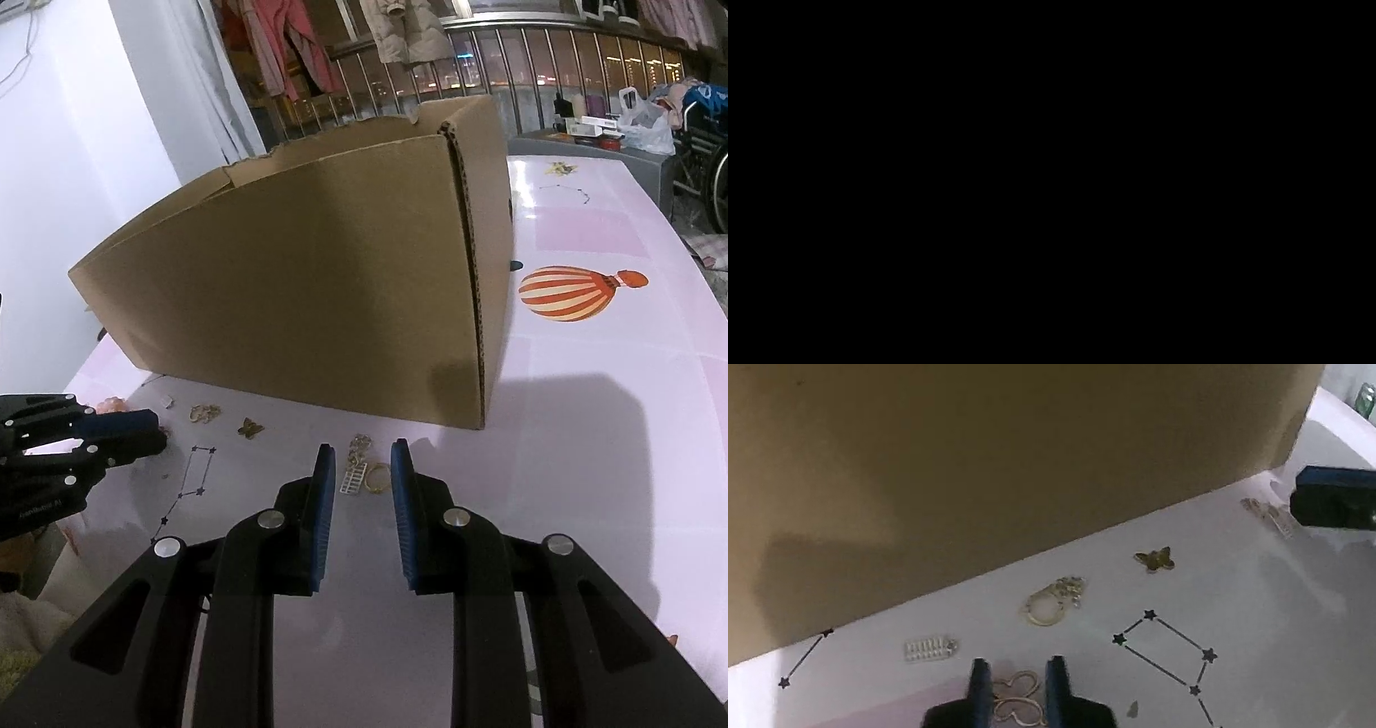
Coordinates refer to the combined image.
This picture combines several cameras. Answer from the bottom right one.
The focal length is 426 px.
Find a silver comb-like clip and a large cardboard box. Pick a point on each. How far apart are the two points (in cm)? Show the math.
Silver comb-like clip: at (931, 649), depth ~ 14.0 cm
Large cardboard box: at (914, 419), depth ~ 9.7 cm
Offset across the image ~ 6.4 cm
Depth offset = 14.0 - 9.7 = 4.3 cm
Total distance = sqrt(offset across the image**2 + depth offset**2) = sqrt(6.4**2 + 4.3**2) = 7.7 cm
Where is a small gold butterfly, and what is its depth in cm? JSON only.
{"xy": [1157, 559], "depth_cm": 16.0}
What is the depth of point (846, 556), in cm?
12.2
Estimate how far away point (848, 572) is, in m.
0.13
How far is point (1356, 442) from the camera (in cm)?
22.1
